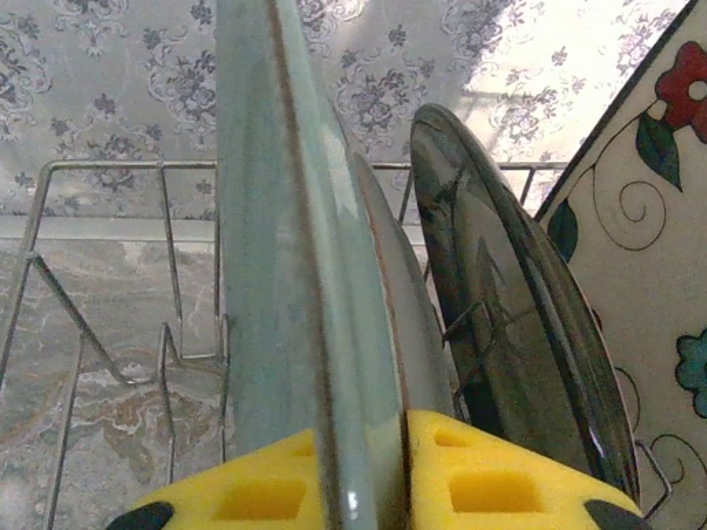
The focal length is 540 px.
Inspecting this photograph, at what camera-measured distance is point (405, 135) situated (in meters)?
0.383

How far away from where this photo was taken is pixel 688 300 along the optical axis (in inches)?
9.26

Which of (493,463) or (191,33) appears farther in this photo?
(191,33)

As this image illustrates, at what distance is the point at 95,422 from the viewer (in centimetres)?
28.4

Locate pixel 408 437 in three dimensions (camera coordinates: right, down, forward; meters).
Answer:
(0.009, 0.028, 0.087)

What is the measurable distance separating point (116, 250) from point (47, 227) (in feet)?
0.168

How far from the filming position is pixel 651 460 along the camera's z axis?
0.811ft

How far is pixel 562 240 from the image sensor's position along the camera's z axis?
0.303m

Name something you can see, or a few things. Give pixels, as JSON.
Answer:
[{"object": "dark glossy plate", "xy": [515, 326]}]

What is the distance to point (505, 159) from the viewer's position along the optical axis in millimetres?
417

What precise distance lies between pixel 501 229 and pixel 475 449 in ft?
0.226

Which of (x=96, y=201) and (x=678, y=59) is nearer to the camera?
(x=678, y=59)

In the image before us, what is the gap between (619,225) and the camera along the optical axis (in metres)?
0.268

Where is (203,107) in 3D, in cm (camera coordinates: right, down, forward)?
(-9.6, -10.1, 34.3)

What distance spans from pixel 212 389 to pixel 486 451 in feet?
0.834

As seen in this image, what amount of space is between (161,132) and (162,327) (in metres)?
0.128

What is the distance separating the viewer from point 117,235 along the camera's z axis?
0.370 meters

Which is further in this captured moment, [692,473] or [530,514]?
[692,473]
